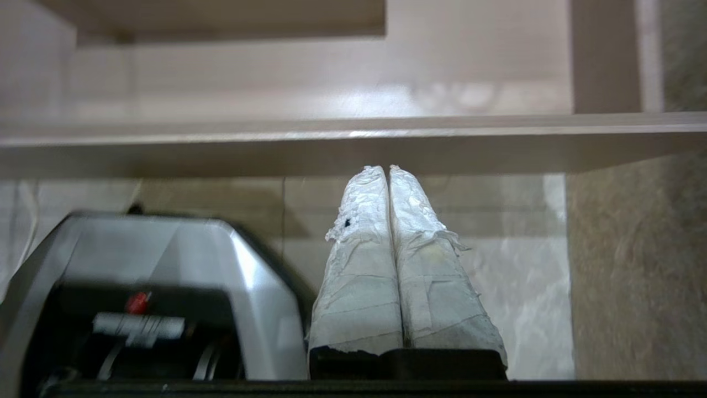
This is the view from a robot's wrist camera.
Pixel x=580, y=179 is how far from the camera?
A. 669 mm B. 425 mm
A
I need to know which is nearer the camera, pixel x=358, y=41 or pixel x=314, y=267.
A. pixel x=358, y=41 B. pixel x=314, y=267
A
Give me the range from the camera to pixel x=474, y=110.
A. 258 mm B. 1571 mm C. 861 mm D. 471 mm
D
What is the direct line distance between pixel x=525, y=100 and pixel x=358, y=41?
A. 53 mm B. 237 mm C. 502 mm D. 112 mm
B
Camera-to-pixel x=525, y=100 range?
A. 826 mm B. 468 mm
B
